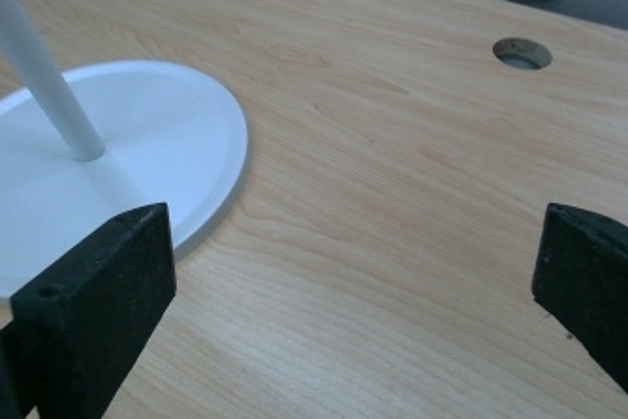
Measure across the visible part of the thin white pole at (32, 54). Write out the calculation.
Physical size ~ 1.7 cm
Endpoints: (16, 66), (43, 47)
Apparent size = sqrt((43 - 16)**2 + (66 - 47)**2) = 33 px
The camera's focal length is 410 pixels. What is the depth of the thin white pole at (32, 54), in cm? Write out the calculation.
Distance from the camera = focal length * physical size / apparent size = 410 * 1.7 / 33 = 21.1 cm
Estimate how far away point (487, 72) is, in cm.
33.8
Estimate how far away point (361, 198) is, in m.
0.259
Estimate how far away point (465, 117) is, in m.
0.305
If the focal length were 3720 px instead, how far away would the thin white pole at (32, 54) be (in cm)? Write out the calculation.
Distance from the camera = focal length * physical size / apparent size = 3720 * 1.7 / 33 = 191.6 cm
